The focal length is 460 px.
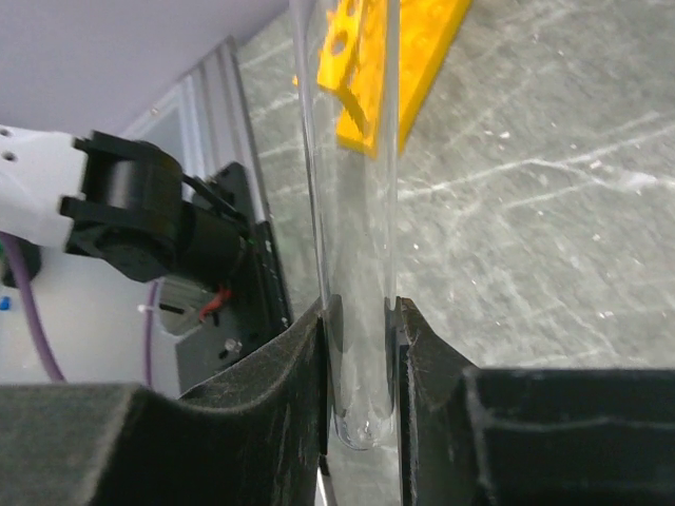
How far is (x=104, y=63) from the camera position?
0.56 metres

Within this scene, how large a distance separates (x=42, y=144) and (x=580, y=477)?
343 millimetres

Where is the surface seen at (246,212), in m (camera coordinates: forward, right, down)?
(0.438, -0.084, -0.038)

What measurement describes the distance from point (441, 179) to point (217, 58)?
1.213 ft

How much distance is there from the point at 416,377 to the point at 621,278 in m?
0.22

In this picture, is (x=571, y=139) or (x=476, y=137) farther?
(x=476, y=137)

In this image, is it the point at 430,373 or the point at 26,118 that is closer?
the point at 430,373

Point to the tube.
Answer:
[351, 158]

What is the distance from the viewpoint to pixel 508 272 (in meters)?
0.28

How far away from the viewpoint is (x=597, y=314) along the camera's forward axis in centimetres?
24.7

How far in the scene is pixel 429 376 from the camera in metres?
0.08

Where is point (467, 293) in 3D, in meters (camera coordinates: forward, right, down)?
(0.297, 0.087, 0.027)

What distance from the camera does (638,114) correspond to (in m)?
0.27

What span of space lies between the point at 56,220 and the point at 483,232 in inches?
10.59

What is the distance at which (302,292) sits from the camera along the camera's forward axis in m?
0.38

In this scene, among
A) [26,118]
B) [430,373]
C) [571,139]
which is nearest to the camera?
[430,373]

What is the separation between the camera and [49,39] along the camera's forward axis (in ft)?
1.71

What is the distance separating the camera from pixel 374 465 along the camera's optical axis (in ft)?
0.98
